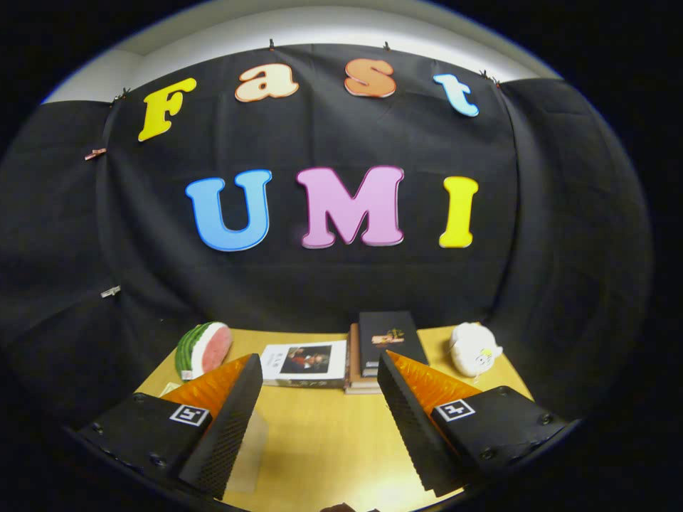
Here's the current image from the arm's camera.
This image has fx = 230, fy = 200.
Q: How far off is the wooden table near [321, 440] from whoever took this picture?
A: 14.5 inches
Q: How far off is the spot at [246, 321] from whoever took this picture?
A: 36.0 inches
Q: How far off is the spot at [220, 303] from whoever took this picture?
A: 34.8 inches
Q: How far off is the spot at [448, 363] from whoever took this picture?
A: 23.9 inches
Q: How far off is the spot at [332, 171] from whoever took this picture?
A: 30.1 inches
Q: How far off is the spot at [302, 396] from whoever took this picture?
A: 20.5 inches
Q: the spot at [400, 286] further than 28 inches from cam
Answer yes or no.
A: Yes
